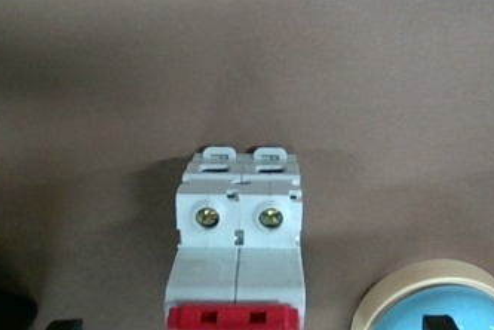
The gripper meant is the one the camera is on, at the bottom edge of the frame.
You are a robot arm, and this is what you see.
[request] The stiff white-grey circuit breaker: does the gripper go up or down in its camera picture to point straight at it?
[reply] up
